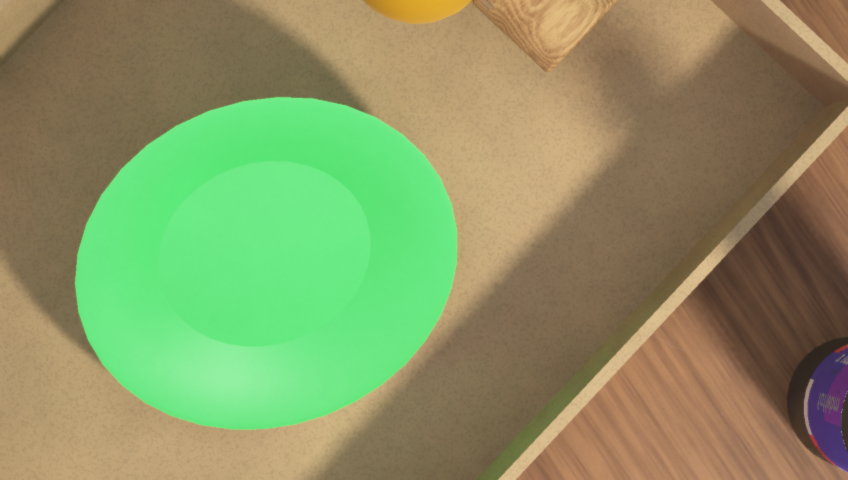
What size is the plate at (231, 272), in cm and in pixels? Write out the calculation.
True size: about 16.7 cm
Endpoints: (81, 318), (451, 207)
Size in pixels = sqrt((451 - 81)^2 + (318 - 207)^2) = 386 px
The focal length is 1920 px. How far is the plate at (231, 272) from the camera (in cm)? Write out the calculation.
Distance from the camera = focal length * true size / size in pixels = 1920 * 16.7 / 386 = 83.1 cm
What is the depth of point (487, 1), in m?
0.82
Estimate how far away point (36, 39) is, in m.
0.88
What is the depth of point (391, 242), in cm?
85.2
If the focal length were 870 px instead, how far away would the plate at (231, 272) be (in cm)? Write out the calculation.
Distance from the camera = focal length * true size / size in pixels = 870 * 16.7 / 386 = 37.6 cm
